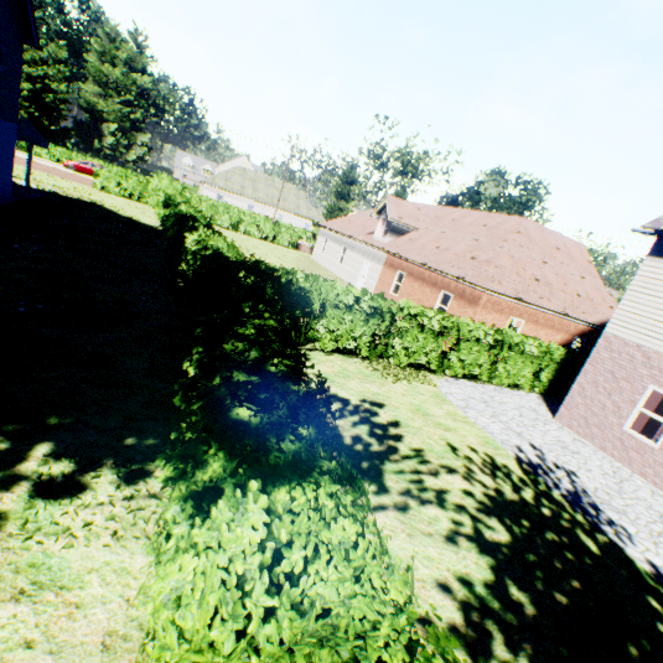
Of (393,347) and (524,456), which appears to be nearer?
(524,456)

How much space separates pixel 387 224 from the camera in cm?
3063

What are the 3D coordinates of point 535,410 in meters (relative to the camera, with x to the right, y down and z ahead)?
(7.63, 2.99, 14.84)

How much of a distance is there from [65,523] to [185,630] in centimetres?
333

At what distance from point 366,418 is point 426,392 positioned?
4018 mm

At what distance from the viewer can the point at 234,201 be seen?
64.3 metres

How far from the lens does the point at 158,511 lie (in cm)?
481

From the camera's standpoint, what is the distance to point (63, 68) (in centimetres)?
6489

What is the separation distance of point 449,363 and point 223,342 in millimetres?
11510

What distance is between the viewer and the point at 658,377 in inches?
470

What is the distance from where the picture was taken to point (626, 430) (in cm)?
1235

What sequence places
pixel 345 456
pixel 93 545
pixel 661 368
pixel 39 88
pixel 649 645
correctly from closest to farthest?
pixel 345 456
pixel 93 545
pixel 649 645
pixel 661 368
pixel 39 88

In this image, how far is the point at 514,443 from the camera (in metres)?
11.0

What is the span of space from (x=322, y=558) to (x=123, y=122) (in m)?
92.1

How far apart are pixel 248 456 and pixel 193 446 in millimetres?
423

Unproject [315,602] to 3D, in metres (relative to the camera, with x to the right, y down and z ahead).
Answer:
(-0.09, 1.51, 2.14)

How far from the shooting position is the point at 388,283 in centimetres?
2685

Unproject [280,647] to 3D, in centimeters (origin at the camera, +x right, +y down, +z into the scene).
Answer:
(-23, 143, 173)

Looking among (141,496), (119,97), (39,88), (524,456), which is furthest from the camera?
(119,97)

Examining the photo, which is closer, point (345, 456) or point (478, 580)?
point (345, 456)

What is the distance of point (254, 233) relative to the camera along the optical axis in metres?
41.4

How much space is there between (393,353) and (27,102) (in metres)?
66.8

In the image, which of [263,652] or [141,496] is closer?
[263,652]
